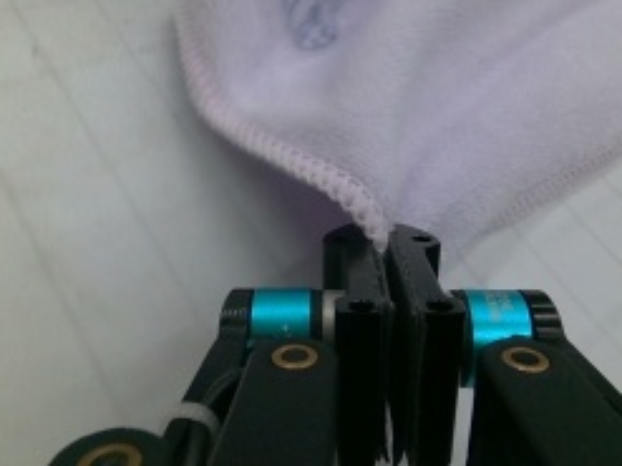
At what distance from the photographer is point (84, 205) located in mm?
115

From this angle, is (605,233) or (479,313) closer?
(479,313)

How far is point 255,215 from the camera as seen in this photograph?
0.123 metres

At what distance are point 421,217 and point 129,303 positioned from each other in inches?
2.41

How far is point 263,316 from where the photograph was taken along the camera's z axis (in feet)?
0.265

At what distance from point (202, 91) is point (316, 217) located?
0.037 metres

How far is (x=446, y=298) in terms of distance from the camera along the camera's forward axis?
0.076 m

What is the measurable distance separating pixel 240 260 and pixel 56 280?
36 mm

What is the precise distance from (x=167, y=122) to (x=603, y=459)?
11.1cm

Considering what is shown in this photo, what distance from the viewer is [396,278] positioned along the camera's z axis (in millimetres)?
85

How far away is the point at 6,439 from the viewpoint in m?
0.089

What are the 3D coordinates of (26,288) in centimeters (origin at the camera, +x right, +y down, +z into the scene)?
(-5.3, 1.0, 10.3)

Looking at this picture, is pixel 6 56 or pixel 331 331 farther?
pixel 6 56

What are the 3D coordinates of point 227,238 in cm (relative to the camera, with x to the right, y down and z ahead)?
(-1.8, 0.1, 11.8)

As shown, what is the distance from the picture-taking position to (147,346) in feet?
0.335

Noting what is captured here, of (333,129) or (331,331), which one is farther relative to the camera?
(333,129)

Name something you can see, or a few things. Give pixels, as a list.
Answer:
- towel [494,81]

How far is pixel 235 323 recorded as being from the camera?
0.262 ft
